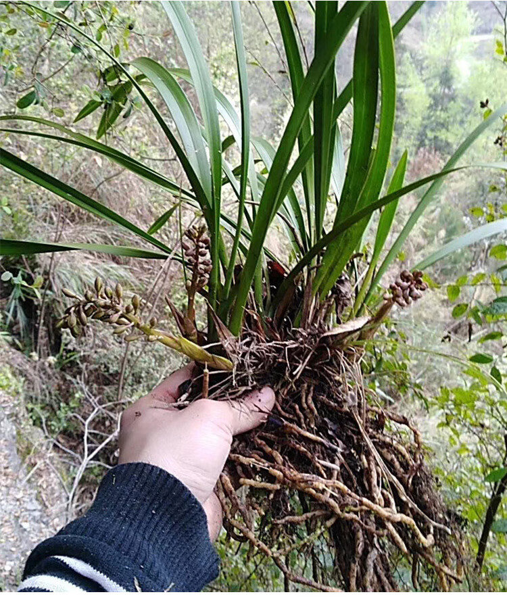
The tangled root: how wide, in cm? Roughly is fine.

~16 centimetres

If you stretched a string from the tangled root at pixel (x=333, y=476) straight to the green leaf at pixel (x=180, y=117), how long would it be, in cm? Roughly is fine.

~29 centimetres

